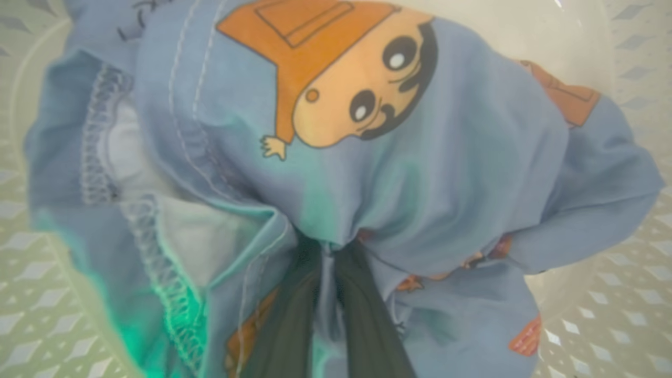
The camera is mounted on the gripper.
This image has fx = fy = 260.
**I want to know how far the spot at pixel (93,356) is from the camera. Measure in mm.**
97 mm

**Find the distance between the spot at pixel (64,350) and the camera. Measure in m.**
0.090 m

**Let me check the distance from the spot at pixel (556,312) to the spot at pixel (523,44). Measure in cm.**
11.8 cm

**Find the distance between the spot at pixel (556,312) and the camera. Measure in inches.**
4.5 in

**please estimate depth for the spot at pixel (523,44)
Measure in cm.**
9.5 cm

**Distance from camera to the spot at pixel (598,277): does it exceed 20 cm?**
no

